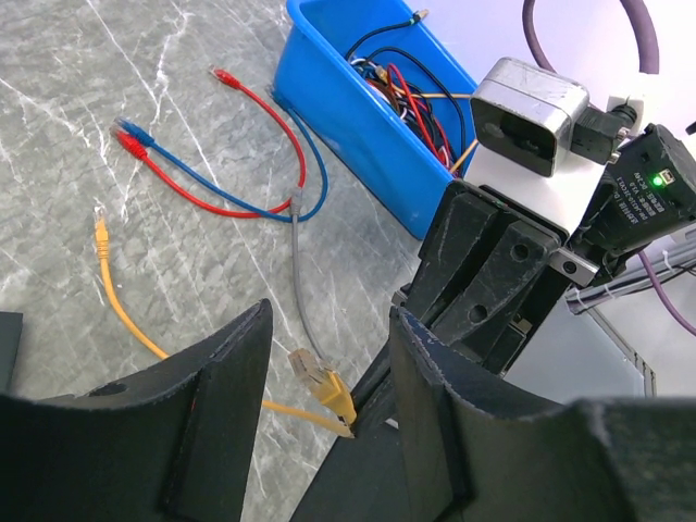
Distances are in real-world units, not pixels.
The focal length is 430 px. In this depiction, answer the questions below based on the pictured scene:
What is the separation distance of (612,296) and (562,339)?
135 mm

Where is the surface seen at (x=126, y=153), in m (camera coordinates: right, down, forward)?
(-0.230, -0.115, 0.442)

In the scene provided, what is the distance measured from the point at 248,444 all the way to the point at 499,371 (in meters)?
0.154

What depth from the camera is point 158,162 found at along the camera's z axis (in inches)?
18.06

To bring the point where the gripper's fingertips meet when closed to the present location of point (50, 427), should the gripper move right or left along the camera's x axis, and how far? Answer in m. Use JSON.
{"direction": "left", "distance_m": 0.025}

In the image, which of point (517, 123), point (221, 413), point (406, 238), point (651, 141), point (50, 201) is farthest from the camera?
point (406, 238)

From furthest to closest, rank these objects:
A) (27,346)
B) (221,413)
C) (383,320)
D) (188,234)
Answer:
1. (383,320)
2. (188,234)
3. (27,346)
4. (221,413)

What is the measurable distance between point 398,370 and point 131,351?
0.314 meters

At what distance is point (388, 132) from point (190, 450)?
52.1cm

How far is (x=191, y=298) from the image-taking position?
414mm

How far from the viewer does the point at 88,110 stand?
439mm

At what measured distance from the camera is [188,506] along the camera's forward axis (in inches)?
3.06

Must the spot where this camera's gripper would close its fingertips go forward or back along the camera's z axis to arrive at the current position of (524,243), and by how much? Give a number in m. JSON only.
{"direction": "forward", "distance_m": 0.035}

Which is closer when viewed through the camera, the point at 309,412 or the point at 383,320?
the point at 309,412

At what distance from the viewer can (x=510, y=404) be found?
2.72 inches

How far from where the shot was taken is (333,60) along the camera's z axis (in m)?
0.519

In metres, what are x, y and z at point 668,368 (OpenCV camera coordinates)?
(0.731, 0.237, 0.956)

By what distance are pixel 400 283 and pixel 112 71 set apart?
43.5 centimetres

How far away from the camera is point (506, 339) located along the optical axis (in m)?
0.218

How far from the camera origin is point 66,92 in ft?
1.421

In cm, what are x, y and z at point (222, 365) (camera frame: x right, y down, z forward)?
(-2.7, 2.2, 9.2)

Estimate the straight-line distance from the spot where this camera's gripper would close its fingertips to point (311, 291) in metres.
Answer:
0.352

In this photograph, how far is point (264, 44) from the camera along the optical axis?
0.660 meters

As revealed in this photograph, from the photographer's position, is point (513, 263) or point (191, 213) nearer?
point (513, 263)

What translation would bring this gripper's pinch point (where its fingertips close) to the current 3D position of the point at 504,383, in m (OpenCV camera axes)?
(0.037, 0.006, -0.066)

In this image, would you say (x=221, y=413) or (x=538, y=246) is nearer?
(x=221, y=413)

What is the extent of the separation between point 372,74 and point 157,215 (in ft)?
1.430
